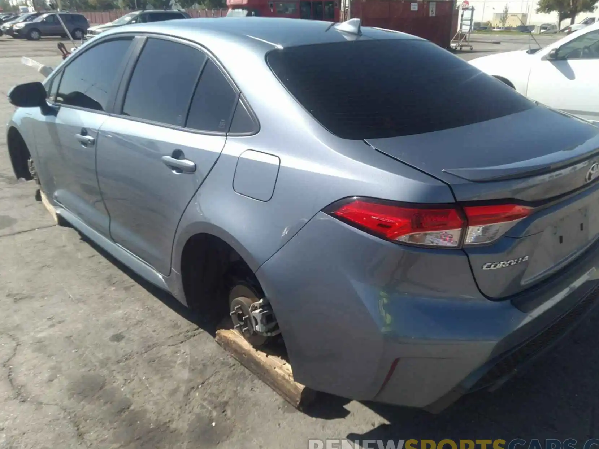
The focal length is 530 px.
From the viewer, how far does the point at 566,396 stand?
254cm

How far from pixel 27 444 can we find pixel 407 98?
7.44 ft

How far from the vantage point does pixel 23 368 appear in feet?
9.36

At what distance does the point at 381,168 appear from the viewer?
6.01ft

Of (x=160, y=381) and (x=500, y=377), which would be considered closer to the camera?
(x=500, y=377)

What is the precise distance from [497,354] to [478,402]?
2.62ft

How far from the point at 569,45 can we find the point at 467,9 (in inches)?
780

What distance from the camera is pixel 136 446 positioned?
2331 millimetres

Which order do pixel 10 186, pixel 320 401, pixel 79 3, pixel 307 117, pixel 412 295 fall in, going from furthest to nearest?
pixel 79 3 → pixel 10 186 → pixel 320 401 → pixel 307 117 → pixel 412 295

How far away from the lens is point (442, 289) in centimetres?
179

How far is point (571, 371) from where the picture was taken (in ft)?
8.82

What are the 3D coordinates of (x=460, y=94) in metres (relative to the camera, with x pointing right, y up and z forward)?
(0.79, 0.63, 2.54)

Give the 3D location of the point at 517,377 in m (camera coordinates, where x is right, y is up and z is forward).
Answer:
(1.03, -0.72, 2.46)

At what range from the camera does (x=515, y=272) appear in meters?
1.89

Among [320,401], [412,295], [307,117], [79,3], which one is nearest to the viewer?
[412,295]

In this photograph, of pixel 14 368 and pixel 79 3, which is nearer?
pixel 14 368

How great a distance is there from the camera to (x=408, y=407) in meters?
1.98

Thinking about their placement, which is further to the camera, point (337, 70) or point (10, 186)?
point (10, 186)

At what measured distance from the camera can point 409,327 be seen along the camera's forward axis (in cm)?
178

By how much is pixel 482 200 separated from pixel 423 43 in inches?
63.8

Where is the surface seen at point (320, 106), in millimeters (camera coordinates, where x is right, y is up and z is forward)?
(88, 492, 2185)

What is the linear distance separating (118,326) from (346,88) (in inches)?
78.2

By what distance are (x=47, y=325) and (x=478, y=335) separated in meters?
2.58
